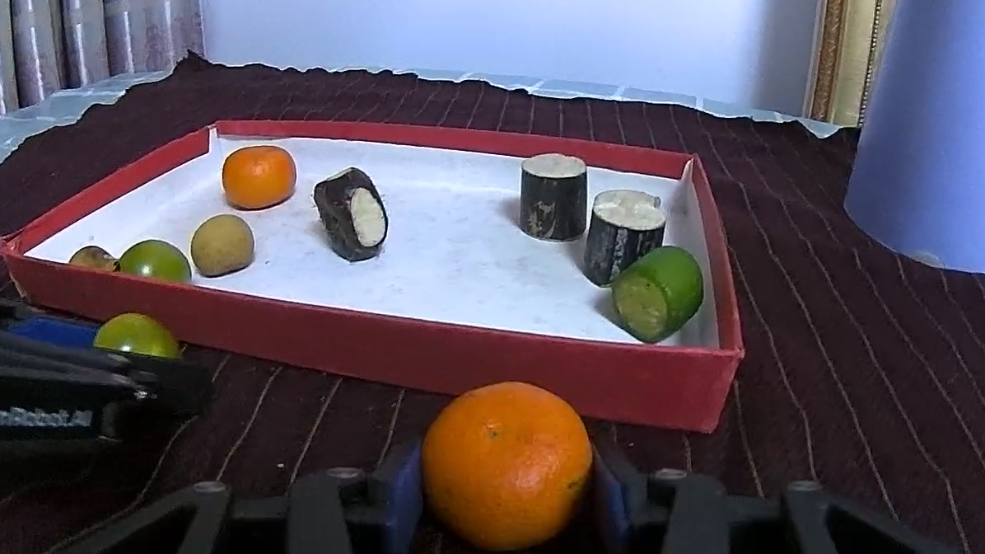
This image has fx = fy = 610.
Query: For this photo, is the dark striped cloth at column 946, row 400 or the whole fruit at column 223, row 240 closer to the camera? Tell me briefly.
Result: Closer: the dark striped cloth
